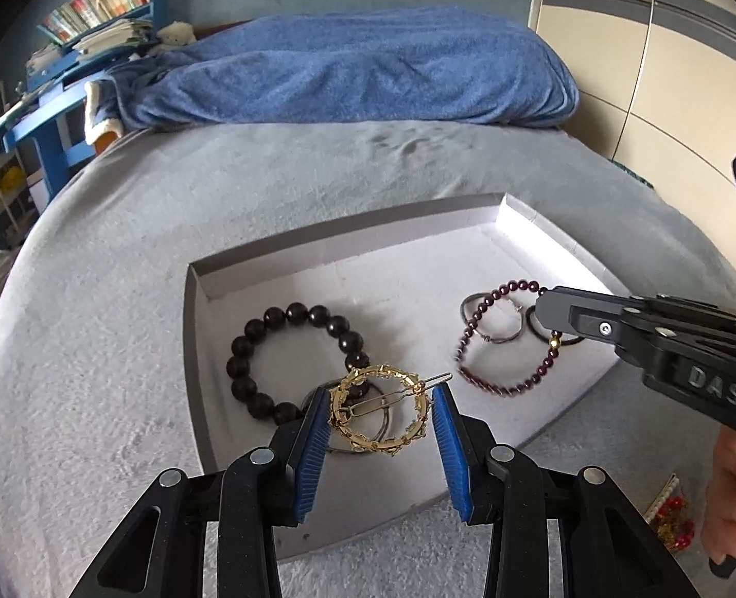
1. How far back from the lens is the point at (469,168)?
16.6 inches
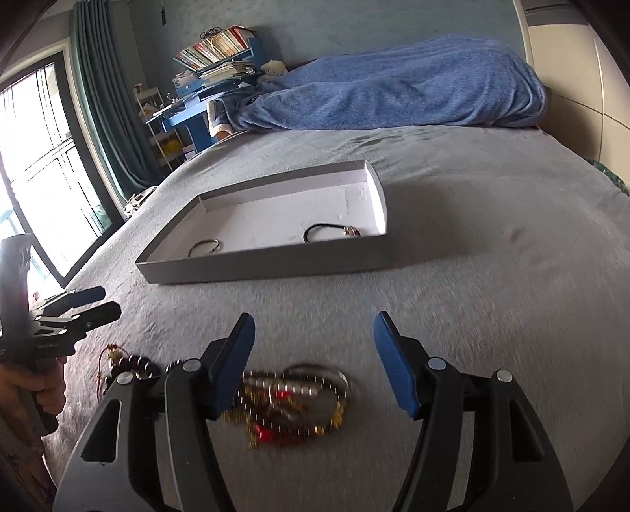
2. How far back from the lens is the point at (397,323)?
6.3 inches
